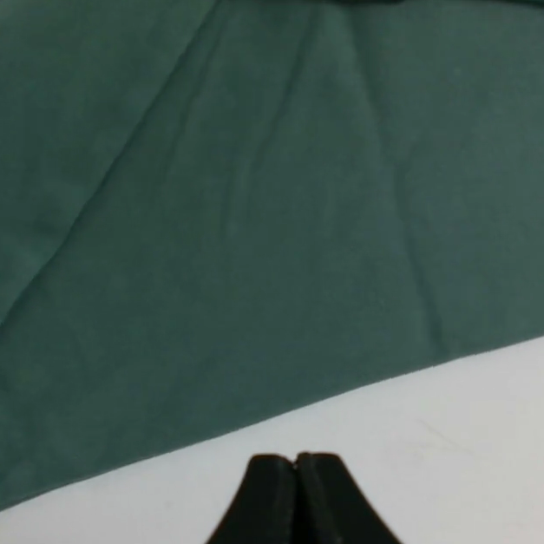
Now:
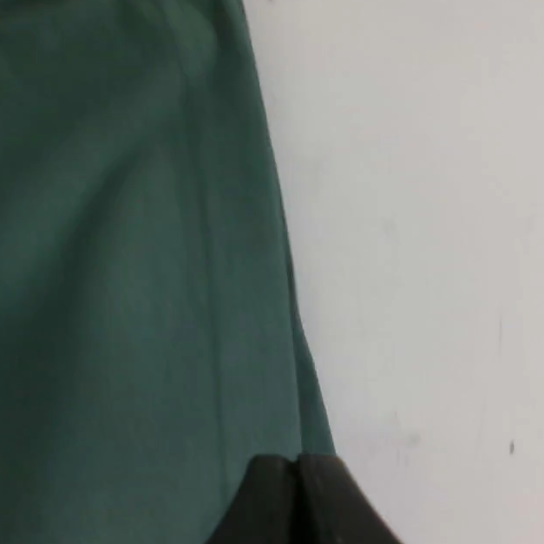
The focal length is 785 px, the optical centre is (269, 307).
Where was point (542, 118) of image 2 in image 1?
out of view
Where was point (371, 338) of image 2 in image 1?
out of view
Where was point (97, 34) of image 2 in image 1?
out of view
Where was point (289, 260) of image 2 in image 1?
out of view
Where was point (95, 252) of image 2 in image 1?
out of view
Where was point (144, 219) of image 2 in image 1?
out of view
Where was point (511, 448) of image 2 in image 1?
out of view
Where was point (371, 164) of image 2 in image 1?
out of view
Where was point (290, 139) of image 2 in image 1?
out of view
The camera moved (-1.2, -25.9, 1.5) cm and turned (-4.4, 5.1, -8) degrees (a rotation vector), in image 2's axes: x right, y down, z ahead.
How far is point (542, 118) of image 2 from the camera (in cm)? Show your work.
Match in image 1: out of view, so can't triangulate
Depth ~ 21.1 cm
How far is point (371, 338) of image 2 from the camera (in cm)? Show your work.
Match in image 1: out of view, so can't triangulate
Depth ~ 21.9 cm
